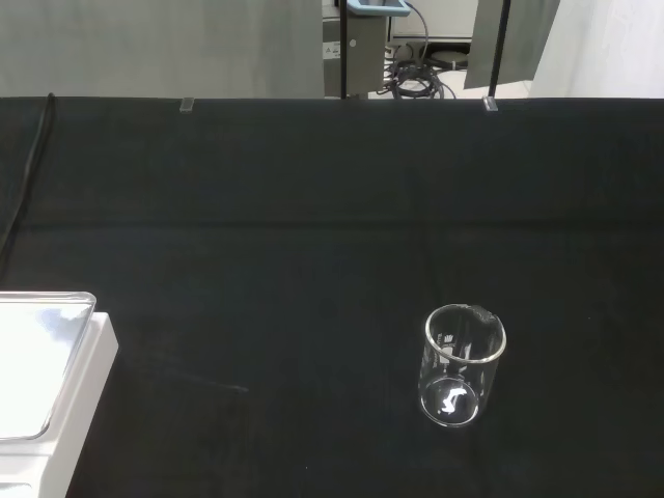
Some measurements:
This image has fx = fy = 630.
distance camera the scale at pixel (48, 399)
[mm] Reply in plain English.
Along the camera's viewing axis, the scale at pixel (48, 399) is 546 mm out.
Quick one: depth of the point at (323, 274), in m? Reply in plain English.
Measured from the camera, the point at (323, 274) is 0.768 m away.
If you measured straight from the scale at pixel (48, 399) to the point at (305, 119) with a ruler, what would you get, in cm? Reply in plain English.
The direct distance between the scale at pixel (48, 399) and the point at (305, 119) works out to 64.3 cm.
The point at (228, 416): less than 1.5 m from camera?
yes
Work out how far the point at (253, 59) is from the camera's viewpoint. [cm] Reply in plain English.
The z-distance from the camera to the point at (253, 59) is 173.8 cm.
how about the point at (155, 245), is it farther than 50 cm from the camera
yes
